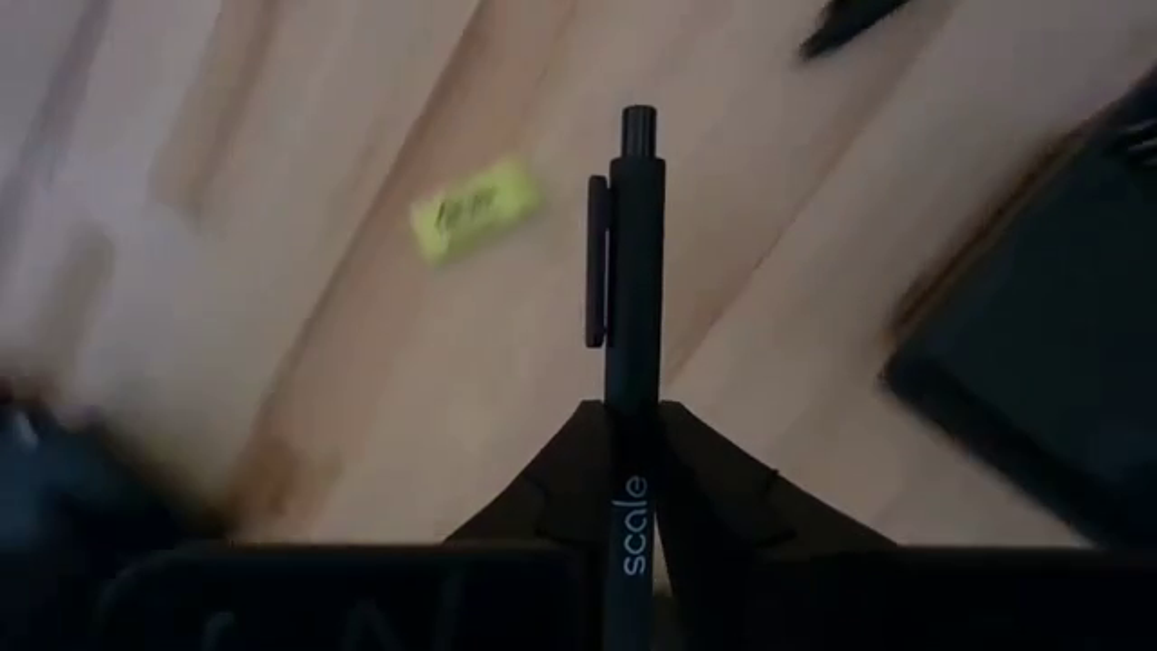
The small yellow flat eraser at (478, 207) appears at a camera distance of 22.4 centimeters.
The object referred to as the small yellow flat eraser at (478, 207) is roughly 5.4 centimeters long.
The Euclidean distance from the slim black pen at (631, 344) to the dark bin at (1058, 353) measures 19.2 centimeters.
The camera's distance to the dark bin at (1058, 353) comes out to 20.4 centimeters.
To fit around the small yellow flat eraser at (478, 207), the fingers should spread 2.3 centimeters.
The slim black pen at (631, 344) has a depth from the camera of 9.7 centimeters.
